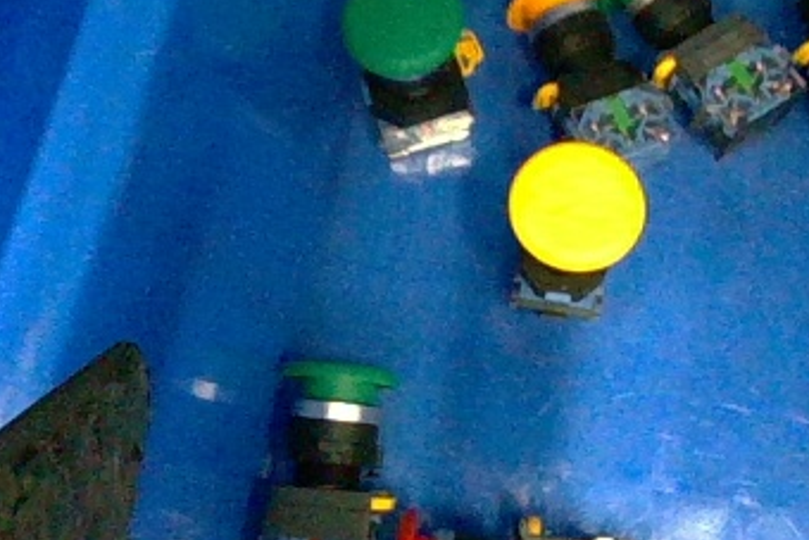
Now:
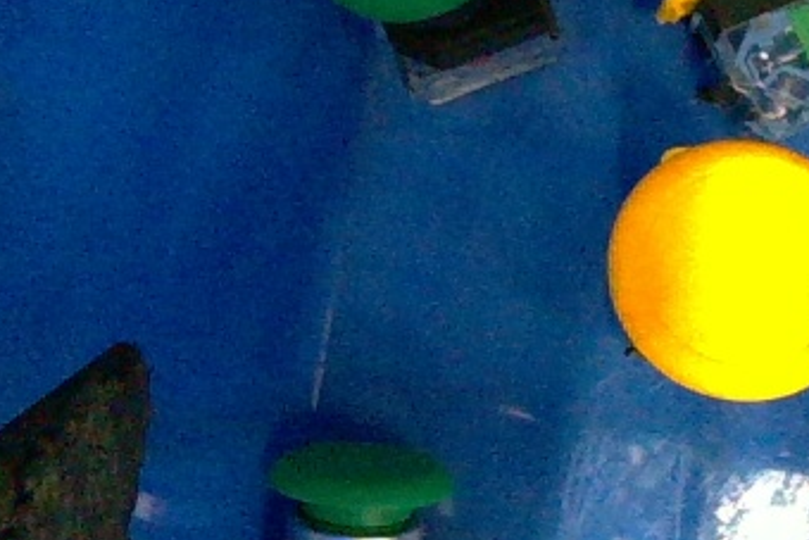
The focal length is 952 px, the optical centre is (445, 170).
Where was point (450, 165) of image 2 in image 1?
[400, 194]
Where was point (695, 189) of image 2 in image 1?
[557, 157]
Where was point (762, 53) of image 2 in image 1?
[593, 125]
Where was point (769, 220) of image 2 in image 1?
[591, 179]
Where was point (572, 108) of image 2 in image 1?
[478, 163]
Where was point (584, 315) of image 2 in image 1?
[482, 293]
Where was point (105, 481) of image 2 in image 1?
on the gripper
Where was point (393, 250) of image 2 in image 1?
[361, 246]
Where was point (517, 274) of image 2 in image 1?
[441, 263]
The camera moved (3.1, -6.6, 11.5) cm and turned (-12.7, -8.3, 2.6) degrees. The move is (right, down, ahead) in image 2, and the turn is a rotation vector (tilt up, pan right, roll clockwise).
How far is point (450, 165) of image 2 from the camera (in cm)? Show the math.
In image 1: (400, 194)
Lens distortion: small
Corrected for the turn = (400, 194) rotated by (12.7, 8.3, -2.6) degrees = (535, -21)
Shift in y = -21 − 165 = -186 px
Pixels from centre = -21 − 170 = -191 px
Depth = (focal length × move down − pixels from centre × move ahead) / shift = (952 × (-6.6) − (-191) × 11.5) / (-186) = (-6283.2 − (-2196.5)) / (-186) = -4086.7 / (-186) = 22.0 cm
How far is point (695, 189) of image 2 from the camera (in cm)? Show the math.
In image 1: (557, 157)
Lens distortion: small
Corrected for the turn = (557, 157) rotated by (12.7, 8.3, -2.6) degrees = (701, -71)
Shift in y = -71 − 189 = -260 px
Pixels from centre = -71 − 170 = -241 px
Depth = (focal length × move down − pixels from centre × move ahead) / shift = (952 × (-6.6) − (-241) × 11.5) / (-260) = (-6283.2 − (-2771.5)) / (-260) = -3511.7 / (-260) = 13.5 cm
